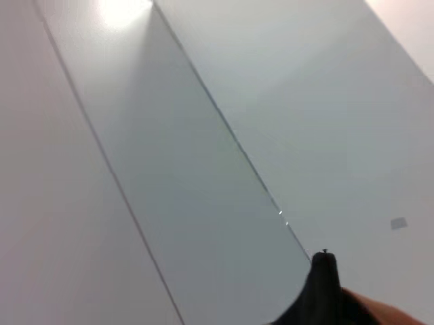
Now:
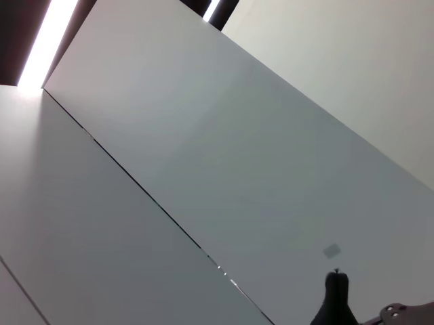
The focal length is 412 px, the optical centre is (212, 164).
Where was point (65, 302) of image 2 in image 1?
[149, 202]
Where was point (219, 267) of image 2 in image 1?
[280, 212]
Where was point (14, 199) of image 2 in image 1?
[118, 103]
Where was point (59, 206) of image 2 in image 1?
[153, 119]
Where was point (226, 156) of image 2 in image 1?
[316, 109]
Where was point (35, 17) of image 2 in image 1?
out of view
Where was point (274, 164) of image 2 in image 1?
[362, 128]
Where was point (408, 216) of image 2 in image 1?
out of view
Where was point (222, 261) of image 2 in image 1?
[284, 207]
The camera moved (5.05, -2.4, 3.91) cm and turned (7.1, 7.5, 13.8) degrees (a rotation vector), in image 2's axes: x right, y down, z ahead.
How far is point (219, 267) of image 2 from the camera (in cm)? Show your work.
Same point in image 1: (280, 212)
Lens distortion: small
Without the rotation = (280, 212) rotated by (-7.1, -7.5, -13.8) degrees = (242, 252)
Shift in x = 242 − 219 = 23 px
Pixels from centre = 242 − 212 = 30 px
Depth = (focal length × move right − pixels from centre × move ahead) ÷ shift = (412 × 5.05 − 30 × 3.91) ÷ 23 = (2080.6 − 117.3) ÷ 23 = 1963.3 ÷ 23 = 85.4 cm
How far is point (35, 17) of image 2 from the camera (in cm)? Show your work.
Same point in image 1: out of view, so can't triangulate
Depth by eye ≈ 106.2 cm
